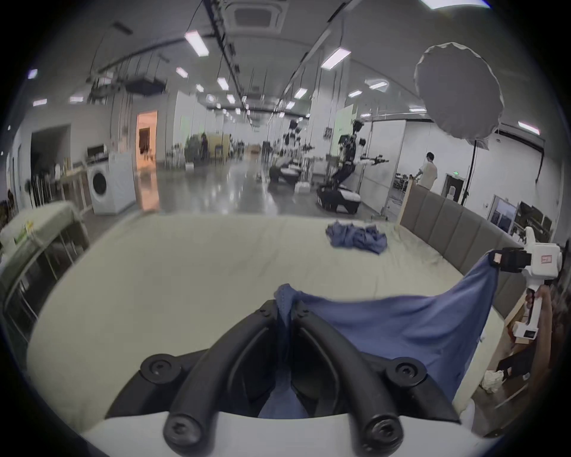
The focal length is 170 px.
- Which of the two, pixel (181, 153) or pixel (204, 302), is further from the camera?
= pixel (181, 153)
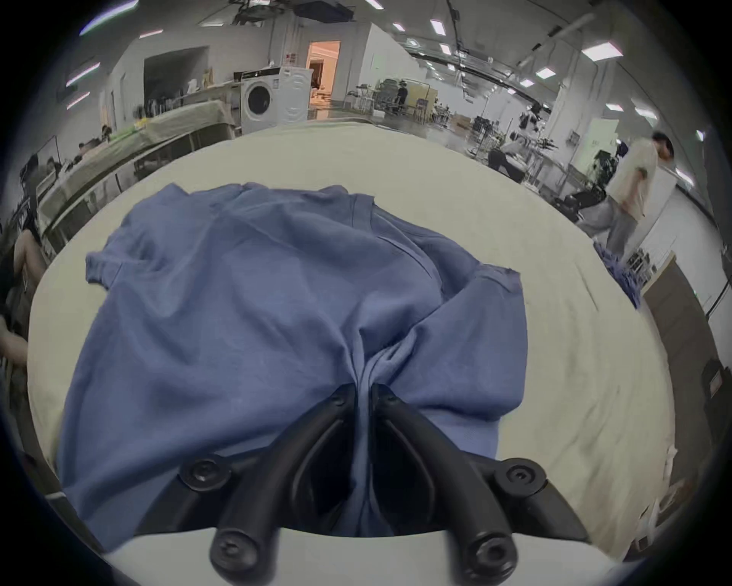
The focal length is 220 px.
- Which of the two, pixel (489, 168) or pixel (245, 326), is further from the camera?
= pixel (489, 168)
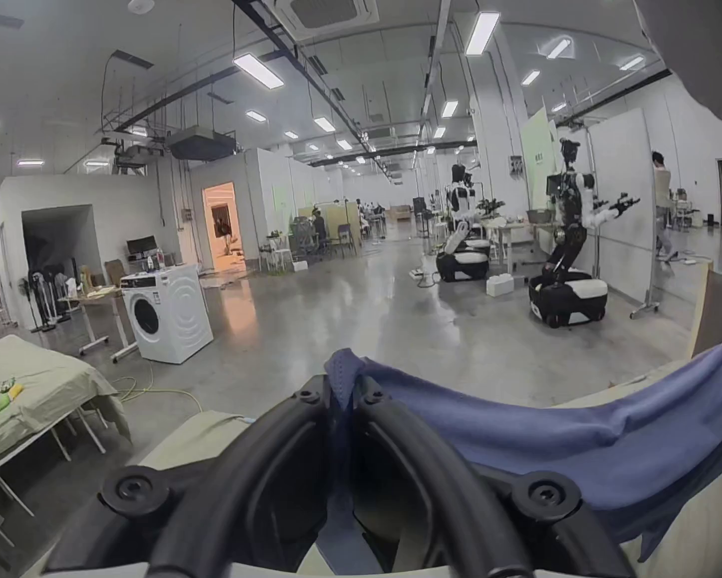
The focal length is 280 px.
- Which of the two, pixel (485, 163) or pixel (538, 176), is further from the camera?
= pixel (485, 163)
